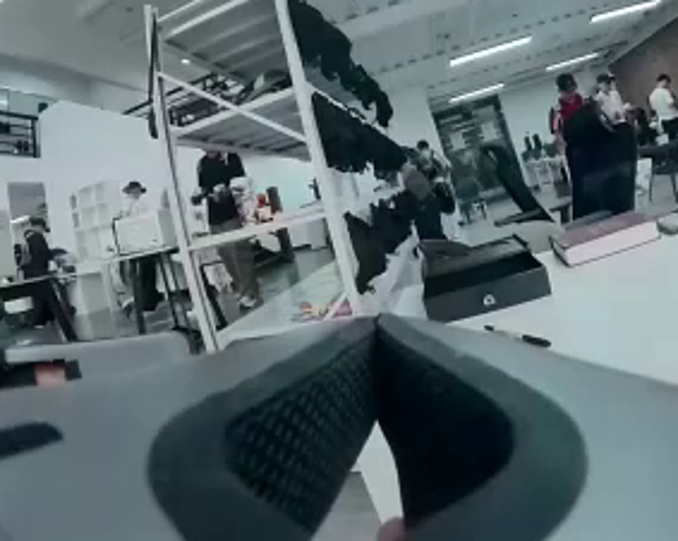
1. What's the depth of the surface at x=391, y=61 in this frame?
370.2 centimeters
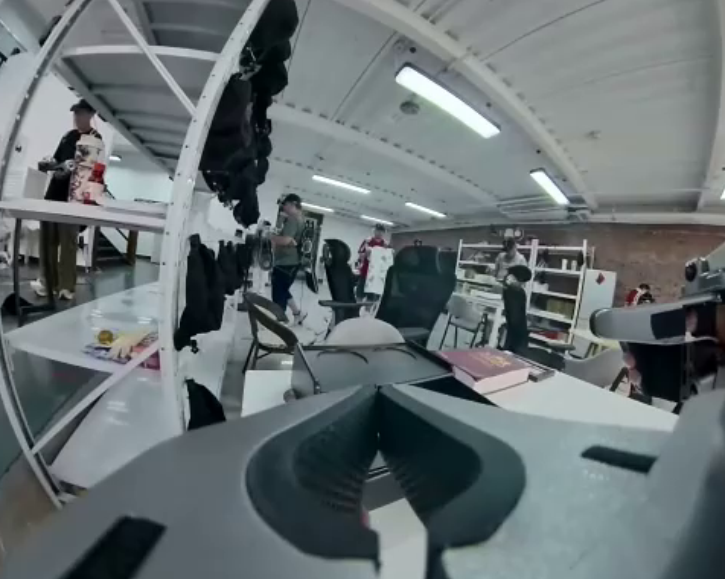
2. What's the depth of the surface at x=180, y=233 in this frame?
38.8 centimeters
